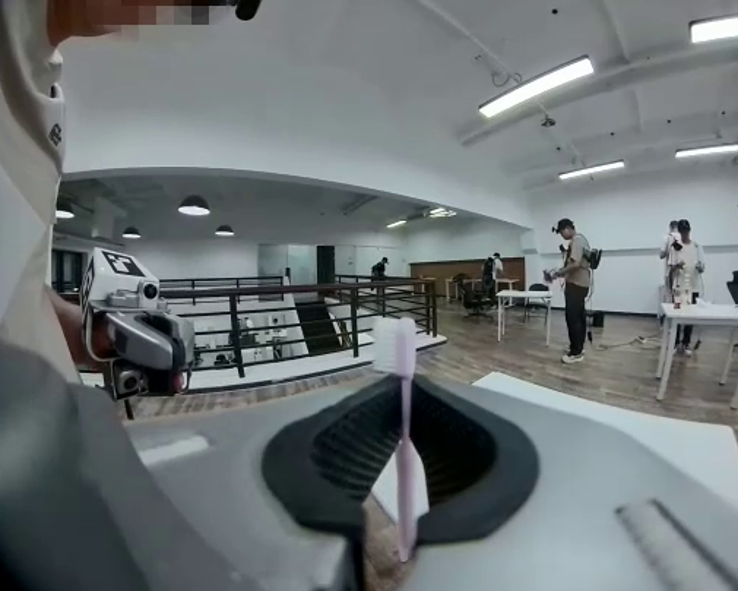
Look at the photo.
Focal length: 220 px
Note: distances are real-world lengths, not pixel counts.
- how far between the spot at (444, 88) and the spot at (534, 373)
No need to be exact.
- 3.7 metres.
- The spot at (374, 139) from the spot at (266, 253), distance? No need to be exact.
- 3.9 metres.
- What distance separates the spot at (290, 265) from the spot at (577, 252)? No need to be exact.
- 5.7 metres.
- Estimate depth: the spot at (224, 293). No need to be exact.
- 2.0 metres.
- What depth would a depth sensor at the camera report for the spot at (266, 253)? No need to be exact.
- 5.2 metres.
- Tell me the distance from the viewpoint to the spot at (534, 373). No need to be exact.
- 1.9 metres.
